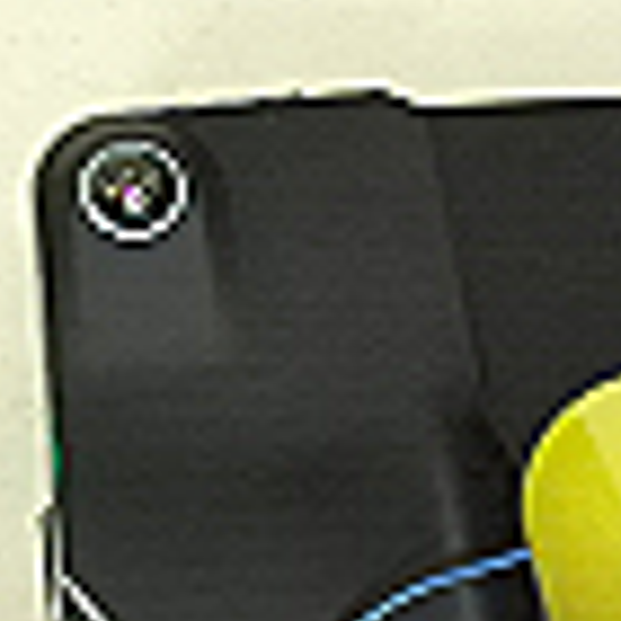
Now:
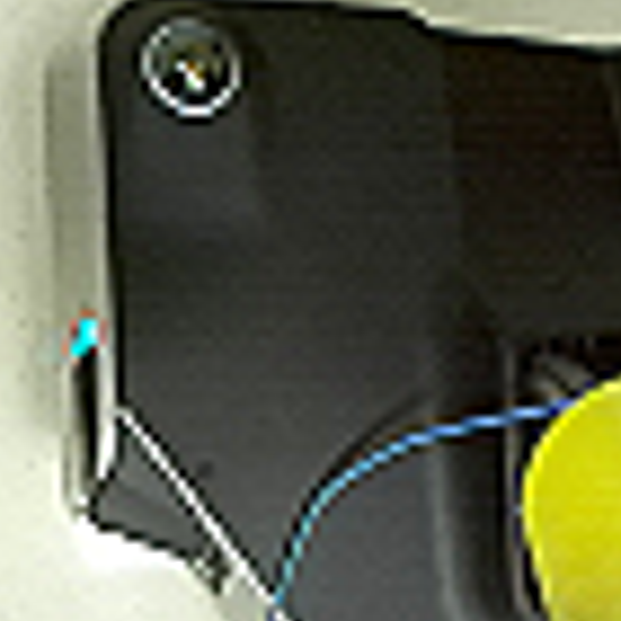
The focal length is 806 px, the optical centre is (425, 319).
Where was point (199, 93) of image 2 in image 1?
[144, 215]
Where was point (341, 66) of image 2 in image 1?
[307, 162]
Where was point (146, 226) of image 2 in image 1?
[92, 369]
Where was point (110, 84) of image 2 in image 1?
[49, 219]
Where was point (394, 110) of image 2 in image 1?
[372, 201]
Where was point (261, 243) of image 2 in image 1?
[224, 372]
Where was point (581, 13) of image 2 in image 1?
out of view
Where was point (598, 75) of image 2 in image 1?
out of view
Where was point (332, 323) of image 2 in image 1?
[313, 456]
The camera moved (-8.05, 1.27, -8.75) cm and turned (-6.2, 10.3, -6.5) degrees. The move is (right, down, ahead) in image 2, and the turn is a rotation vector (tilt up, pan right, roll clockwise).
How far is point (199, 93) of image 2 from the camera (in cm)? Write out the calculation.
In image 1: (144, 215)
Lens distortion: small
Without the rotation = (144, 215) rotated by (6.2, -10.3, 6.5) degrees = (-19, 68)
Disparity in x = -19 − 199 = -218 px
Pixels from centre = -19 − 425 = -444 px
Depth = (focal length × move right − pixels from centre × move ahead) ÷ disparity = (806 × (-8.05) − (-444) × (-8.75)) ÷ (-218) = (-6488.3 − 3885) ÷ (-218) = -10373.3 ÷ (-218) = 47.6 cm
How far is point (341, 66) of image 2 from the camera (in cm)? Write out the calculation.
In image 1: (307, 162)
Lens distortion: small
Without the rotation = (307, 162) rotated by (6.2, -10.3, 6.5) degrees = (173, 38)
Disparity in x = 173 − 341 = -168 px
Pixels from centre = 173 − 425 = -252 px
Depth = (focal length × move right − pixels from centre × move ahead) ÷ disparity = (806 × (-8.05) − (-252) × (-8.75)) ÷ (-168) = (-6488.3 − 2205) ÷ (-168) = -8693.3 ÷ (-168) = 51.7 cm
